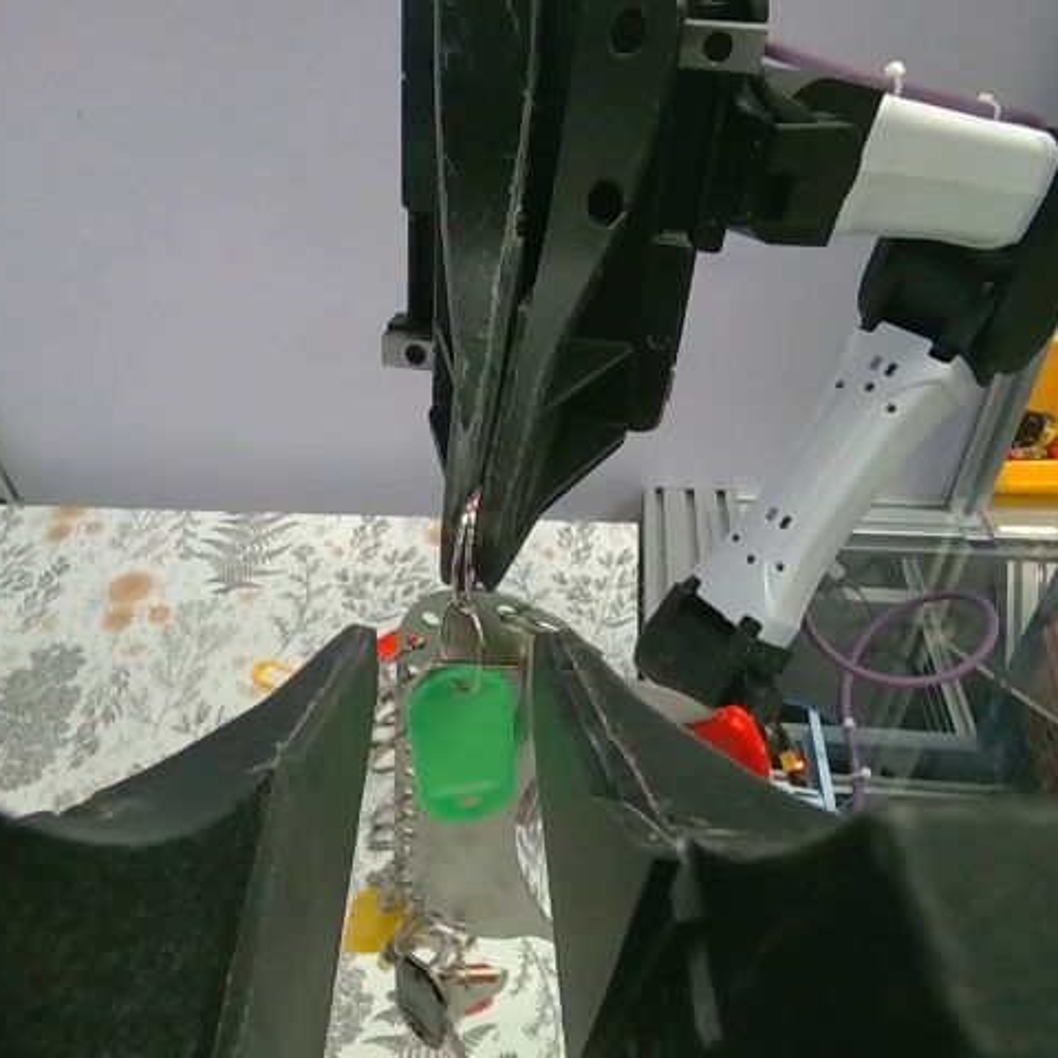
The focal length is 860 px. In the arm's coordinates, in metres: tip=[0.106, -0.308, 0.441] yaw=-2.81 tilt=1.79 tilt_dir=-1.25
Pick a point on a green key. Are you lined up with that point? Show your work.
Green key: pixel (457, 721)
Spot straight below the gripper: (458, 746)
Gap right in the picture ≈ 0.000 m
Gap up in the picture ≈ 0.003 m
Picture right, in the arm's axes = (cos(yaw), sin(yaw)) = (cos(-2.81), sin(-2.81)) = (-0.946, -0.326)
Picture up, in the arm's axes = (-sin(yaw), cos(yaw)) = (0.326, -0.946)
Move = gap right · picture right + gap up · picture up = 0.000 · (-0.946, -0.326) + 0.003 · (0.326, -0.946) = (0.001, -0.003) m
Target = tip + move = (0.106, -0.308) + (0.001, -0.003) = (0.107, -0.311) m
Length of the move = √(0.001² + (-0.003)²) = 0.003 m
Lined up (within 0.02 m)? 0.003 < 0.02, so yes
